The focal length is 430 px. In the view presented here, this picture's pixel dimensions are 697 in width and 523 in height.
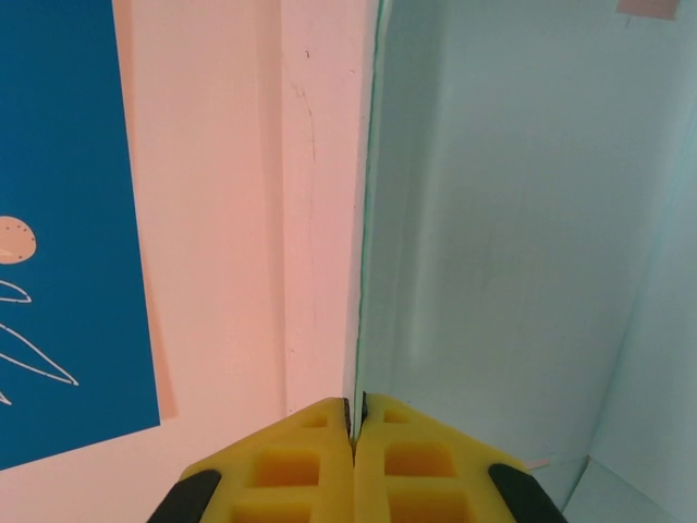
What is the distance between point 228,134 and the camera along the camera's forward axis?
1.232 feet

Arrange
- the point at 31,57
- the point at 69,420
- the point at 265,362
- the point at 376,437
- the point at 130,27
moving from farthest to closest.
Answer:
the point at 265,362
the point at 69,420
the point at 130,27
the point at 31,57
the point at 376,437

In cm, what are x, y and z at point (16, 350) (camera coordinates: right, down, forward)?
(-26.2, 7.0, 33.4)

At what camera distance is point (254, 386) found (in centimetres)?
44.9

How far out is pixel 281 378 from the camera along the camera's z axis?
1.508ft

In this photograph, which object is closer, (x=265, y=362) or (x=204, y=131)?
(x=204, y=131)

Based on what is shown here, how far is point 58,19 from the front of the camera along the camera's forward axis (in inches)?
11.80

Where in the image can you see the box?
[512, 218]

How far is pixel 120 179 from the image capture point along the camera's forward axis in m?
0.342

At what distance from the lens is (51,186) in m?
0.321

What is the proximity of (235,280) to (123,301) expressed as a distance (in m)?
0.098

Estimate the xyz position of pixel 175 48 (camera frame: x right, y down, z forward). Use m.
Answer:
(-0.139, -0.170, 0.340)

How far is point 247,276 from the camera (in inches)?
16.39

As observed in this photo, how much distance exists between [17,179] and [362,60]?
0.262m

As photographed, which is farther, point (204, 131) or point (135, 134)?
point (204, 131)

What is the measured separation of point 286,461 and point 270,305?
37.0cm

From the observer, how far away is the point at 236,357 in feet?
1.415

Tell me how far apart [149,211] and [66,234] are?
6.3 cm
